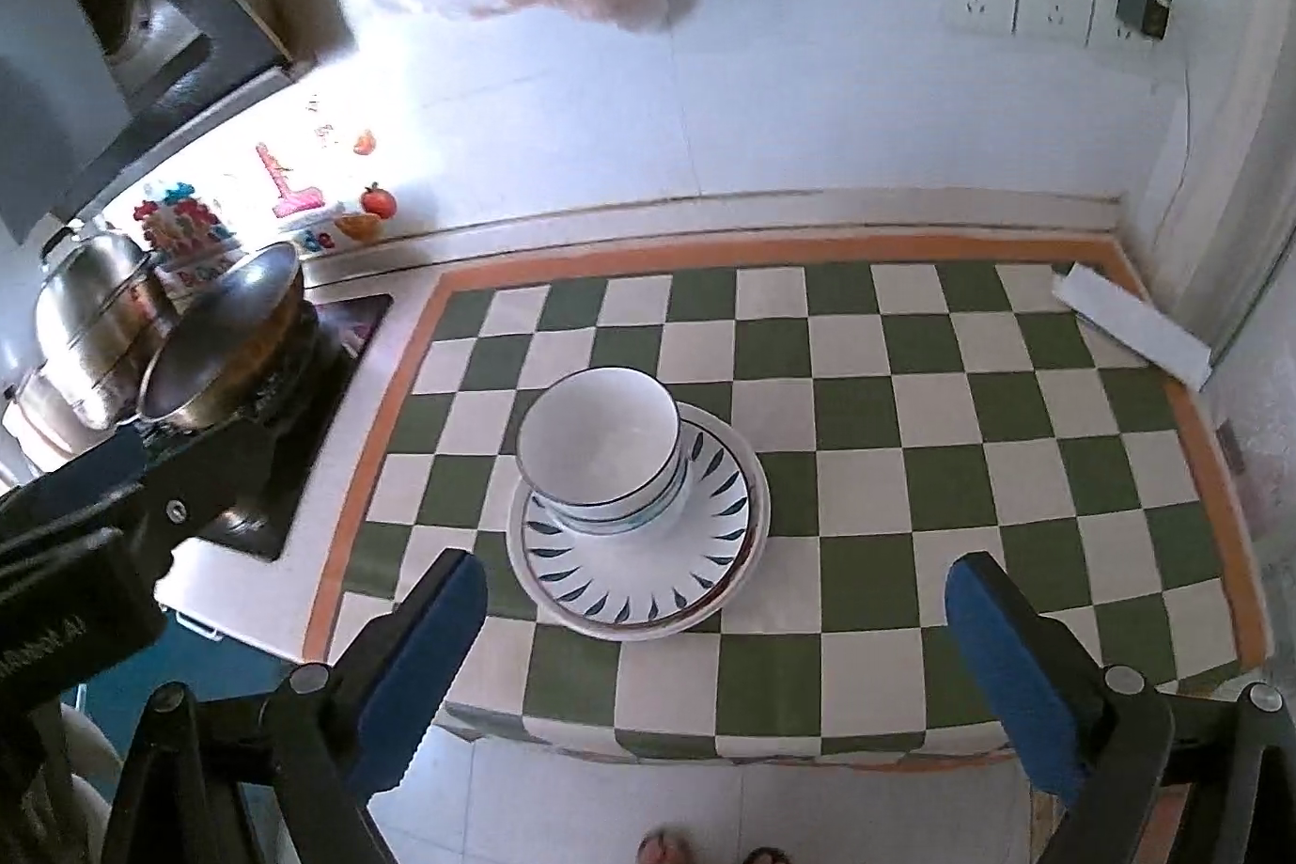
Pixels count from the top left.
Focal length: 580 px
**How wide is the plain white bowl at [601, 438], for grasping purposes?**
Approximately 110 millimetres.

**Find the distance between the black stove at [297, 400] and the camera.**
Estimated at 597 millimetres.

